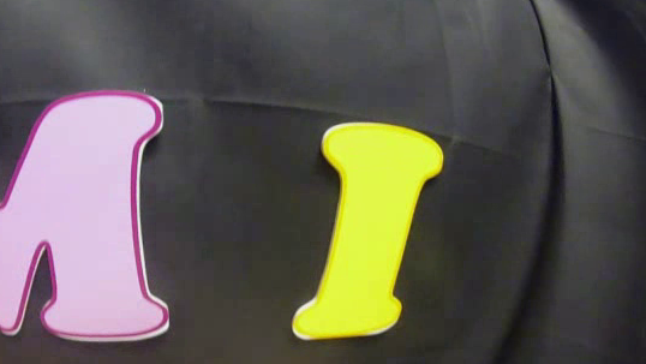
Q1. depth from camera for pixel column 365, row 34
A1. about 0.437 m

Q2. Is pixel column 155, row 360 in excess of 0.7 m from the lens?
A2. nope

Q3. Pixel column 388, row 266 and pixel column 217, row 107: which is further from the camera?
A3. pixel column 388, row 266

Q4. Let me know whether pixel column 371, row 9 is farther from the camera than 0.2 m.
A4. yep

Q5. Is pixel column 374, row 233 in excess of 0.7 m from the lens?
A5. nope

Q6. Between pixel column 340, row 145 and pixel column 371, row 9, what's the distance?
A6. about 0.209 m

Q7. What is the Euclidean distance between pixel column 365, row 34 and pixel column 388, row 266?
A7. about 0.320 m

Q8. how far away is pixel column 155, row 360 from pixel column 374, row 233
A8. about 0.316 m

